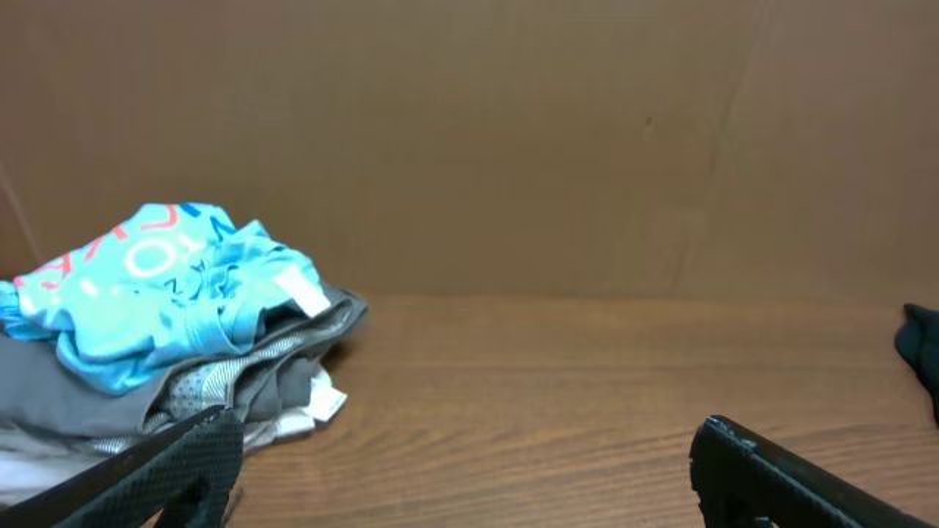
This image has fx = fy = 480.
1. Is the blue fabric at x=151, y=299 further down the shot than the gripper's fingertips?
no
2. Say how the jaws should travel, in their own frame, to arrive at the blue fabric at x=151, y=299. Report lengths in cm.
23.8 centimeters left, 10.6 centimeters down, 23.3 centimeters forward
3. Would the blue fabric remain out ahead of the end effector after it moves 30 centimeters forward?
no
